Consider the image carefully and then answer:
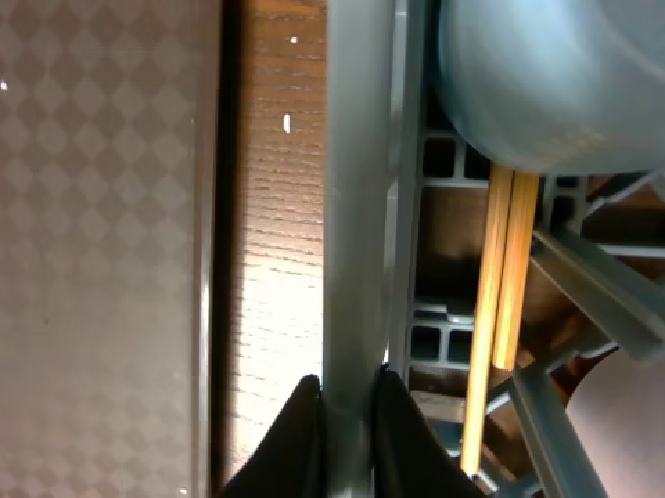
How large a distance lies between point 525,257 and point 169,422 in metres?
0.174

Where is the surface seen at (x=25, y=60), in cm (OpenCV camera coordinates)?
(-12.4, -7.6, 18.0)

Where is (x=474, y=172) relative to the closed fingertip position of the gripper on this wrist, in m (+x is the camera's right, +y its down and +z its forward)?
(0.046, -0.060, 0.053)

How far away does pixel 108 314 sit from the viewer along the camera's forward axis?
0.203 metres

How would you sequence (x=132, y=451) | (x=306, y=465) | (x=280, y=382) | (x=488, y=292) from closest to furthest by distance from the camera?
(x=306, y=465)
(x=488, y=292)
(x=280, y=382)
(x=132, y=451)

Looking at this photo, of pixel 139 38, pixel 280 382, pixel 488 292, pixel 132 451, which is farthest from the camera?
pixel 132 451

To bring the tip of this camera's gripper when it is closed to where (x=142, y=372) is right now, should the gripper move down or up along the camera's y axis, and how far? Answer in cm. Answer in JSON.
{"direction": "down", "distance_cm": 2.3}

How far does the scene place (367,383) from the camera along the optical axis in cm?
7.8

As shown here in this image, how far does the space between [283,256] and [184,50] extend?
86 mm

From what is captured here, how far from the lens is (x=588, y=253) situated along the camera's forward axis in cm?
12.8

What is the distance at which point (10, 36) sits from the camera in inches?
7.06

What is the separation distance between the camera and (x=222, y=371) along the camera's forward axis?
20.1 cm

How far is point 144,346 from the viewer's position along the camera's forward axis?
20.3 cm

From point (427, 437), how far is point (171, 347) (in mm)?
161

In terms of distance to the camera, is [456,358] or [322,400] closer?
[322,400]

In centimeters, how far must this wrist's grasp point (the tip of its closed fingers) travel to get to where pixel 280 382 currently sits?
10.7

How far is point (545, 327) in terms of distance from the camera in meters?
0.166

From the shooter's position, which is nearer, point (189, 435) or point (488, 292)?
point (488, 292)

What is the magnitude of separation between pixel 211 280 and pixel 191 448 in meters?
0.087

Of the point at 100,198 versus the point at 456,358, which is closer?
the point at 456,358

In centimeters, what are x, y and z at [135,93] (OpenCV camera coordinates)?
(-7.7, -6.1, 17.5)

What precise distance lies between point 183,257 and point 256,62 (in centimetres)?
8.3

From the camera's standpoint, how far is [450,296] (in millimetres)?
168

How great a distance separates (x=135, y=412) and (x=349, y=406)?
0.575 ft

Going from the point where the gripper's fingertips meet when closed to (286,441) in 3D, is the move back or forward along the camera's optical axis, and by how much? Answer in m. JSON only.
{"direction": "back", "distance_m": 0.030}

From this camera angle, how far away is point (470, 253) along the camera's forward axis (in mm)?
165

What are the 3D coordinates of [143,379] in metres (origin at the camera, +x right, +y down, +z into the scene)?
(-0.087, 0.061, 0.208)
